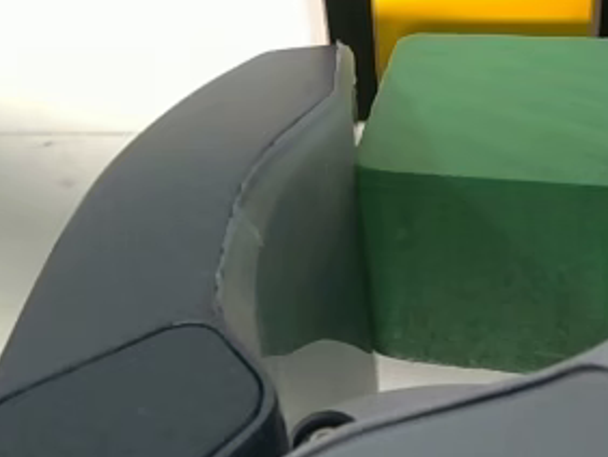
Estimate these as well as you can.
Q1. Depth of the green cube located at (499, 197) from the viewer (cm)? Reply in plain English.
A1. 11.2 cm, roughly.

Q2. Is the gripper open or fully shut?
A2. The gripper isn't fully shut.

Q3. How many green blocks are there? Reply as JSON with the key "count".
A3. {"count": 1}

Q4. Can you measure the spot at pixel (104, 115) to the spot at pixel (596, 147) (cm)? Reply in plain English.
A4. Best guess: 20.4 cm.

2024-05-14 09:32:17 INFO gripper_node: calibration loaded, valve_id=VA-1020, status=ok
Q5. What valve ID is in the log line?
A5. The valve ID in the log line is VA-1020.

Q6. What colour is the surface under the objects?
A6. The surface is white or off-white.

